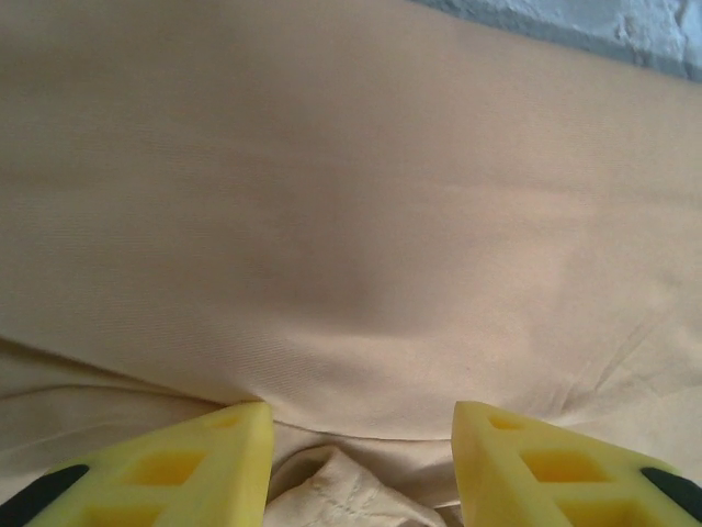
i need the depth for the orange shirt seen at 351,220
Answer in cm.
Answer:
10.3 centimetres
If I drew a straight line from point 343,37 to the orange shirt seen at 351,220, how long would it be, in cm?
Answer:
3.9 centimetres
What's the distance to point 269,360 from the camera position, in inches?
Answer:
4.2 inches
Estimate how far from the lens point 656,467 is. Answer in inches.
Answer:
2.5 inches
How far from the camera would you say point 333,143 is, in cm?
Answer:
9.5 centimetres
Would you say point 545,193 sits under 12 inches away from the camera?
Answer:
yes
